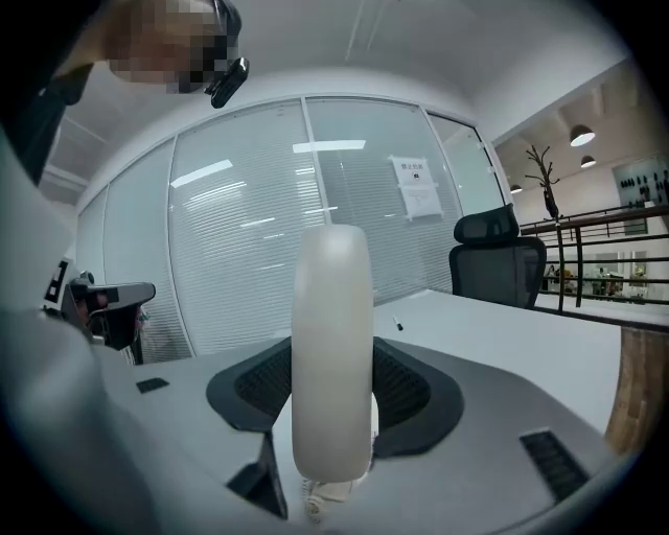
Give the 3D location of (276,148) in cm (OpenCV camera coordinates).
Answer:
(-38.1, -74.6, 85.5)

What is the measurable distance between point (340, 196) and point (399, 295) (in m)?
0.702

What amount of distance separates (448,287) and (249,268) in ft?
4.338

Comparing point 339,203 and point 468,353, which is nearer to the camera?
point 468,353

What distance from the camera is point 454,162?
3.517ft

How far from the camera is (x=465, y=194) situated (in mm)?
1078

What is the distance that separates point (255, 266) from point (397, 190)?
39.33 inches

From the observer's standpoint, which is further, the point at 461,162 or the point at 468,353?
the point at 461,162

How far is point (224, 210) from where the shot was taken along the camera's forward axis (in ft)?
2.673

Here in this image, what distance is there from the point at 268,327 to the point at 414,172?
1392mm

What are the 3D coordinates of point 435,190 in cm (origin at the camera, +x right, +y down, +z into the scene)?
(73.0, -54.2, 99.1)

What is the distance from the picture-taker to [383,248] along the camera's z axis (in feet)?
3.058

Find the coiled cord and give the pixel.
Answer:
[310, 507]

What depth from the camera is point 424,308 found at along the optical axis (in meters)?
0.682

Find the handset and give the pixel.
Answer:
[332,344]

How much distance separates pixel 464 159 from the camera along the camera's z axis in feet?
3.631

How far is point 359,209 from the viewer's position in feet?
2.997

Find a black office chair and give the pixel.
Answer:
[500,257]

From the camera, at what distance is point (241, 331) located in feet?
2.679

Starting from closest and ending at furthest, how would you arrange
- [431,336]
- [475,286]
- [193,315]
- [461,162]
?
[431,336]
[475,286]
[193,315]
[461,162]
